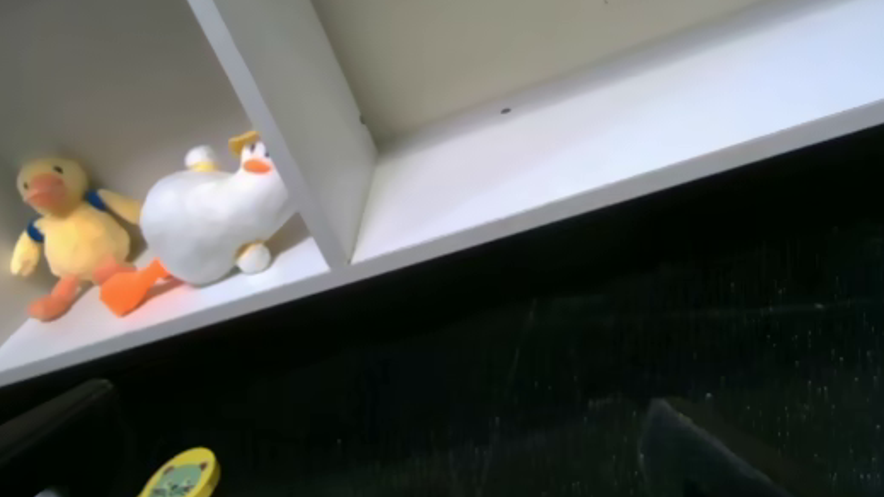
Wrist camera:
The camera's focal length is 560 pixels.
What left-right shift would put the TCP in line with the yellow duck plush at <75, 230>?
0.264 m left
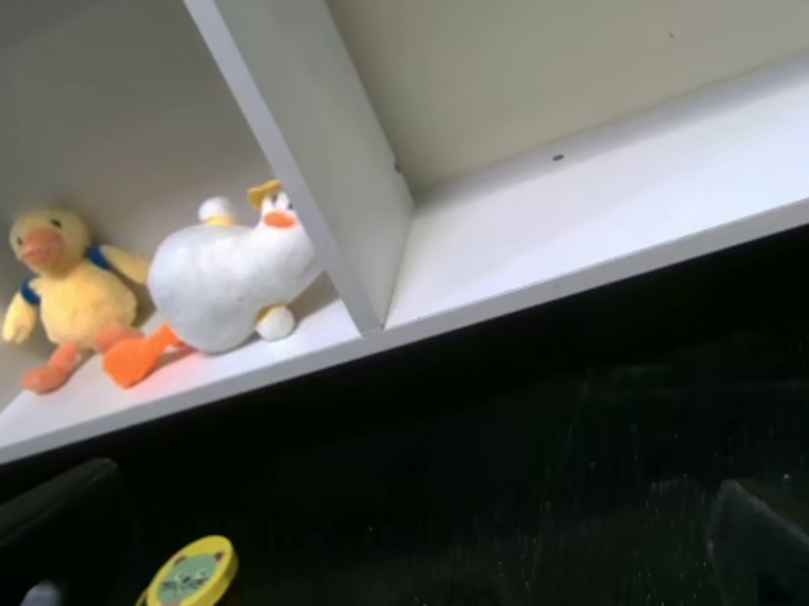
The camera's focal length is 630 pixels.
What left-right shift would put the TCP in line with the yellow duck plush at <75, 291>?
0.264 m left
